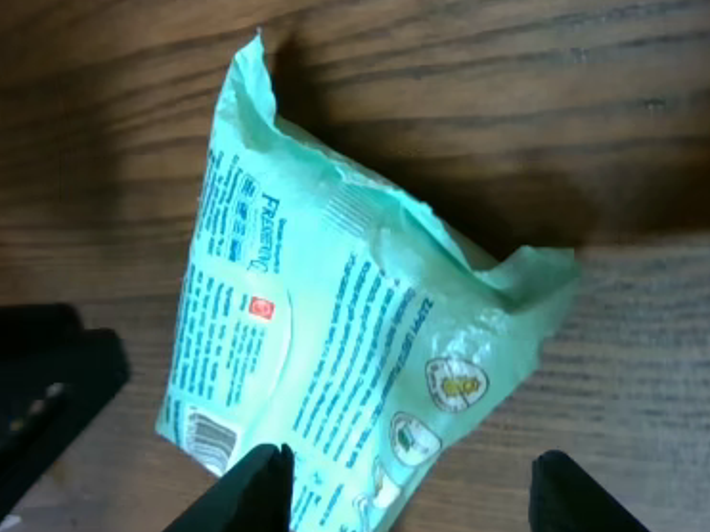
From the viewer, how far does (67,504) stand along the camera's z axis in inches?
10.69

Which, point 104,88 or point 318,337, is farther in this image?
point 104,88

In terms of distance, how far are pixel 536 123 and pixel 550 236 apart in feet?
0.073

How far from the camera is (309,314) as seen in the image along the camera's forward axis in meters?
0.126

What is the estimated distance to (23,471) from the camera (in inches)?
5.69

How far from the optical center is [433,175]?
0.125 meters

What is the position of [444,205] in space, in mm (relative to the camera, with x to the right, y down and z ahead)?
(19, -12, 127)

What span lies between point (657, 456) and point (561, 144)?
0.232ft

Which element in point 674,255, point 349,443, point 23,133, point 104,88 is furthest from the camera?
point 23,133

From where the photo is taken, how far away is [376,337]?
4.63 inches

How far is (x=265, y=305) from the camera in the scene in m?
0.132

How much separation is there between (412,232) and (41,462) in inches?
4.04

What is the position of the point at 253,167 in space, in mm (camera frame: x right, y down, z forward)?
(-19, -18, 118)

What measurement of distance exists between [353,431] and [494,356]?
41 mm

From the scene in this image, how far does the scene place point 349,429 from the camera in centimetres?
13.4

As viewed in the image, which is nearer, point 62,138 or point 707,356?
point 707,356

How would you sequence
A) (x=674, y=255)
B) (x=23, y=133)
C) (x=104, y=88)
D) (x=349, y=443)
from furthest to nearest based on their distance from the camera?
(x=23, y=133)
(x=104, y=88)
(x=349, y=443)
(x=674, y=255)

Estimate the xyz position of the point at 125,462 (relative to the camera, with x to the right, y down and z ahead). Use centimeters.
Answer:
(-8.2, 7.1, 23.5)

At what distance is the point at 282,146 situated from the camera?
0.118 m

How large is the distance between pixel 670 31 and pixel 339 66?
0.204 feet

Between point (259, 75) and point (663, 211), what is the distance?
0.079 meters

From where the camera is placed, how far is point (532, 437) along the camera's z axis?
14.1 centimetres

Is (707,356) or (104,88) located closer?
(707,356)
